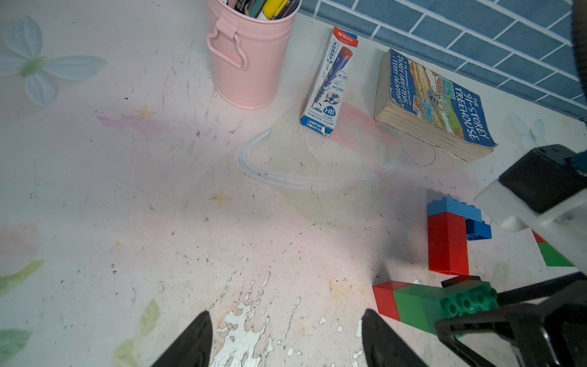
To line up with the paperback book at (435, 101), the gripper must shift right.
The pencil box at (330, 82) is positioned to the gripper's right.
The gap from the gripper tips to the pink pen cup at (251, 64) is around 23.2cm.
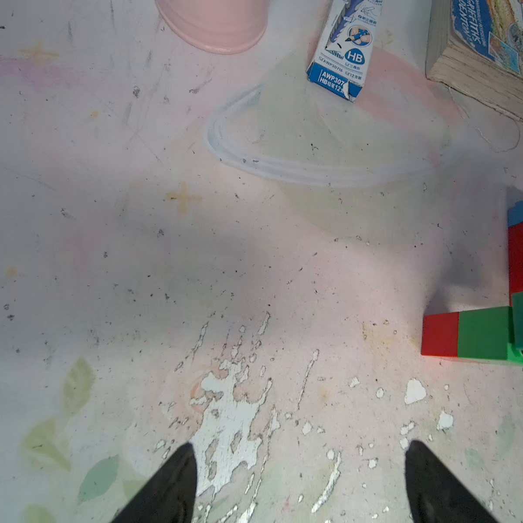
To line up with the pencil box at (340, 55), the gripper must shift right.
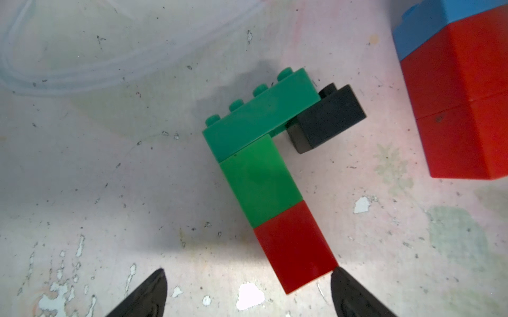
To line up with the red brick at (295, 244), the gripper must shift right.
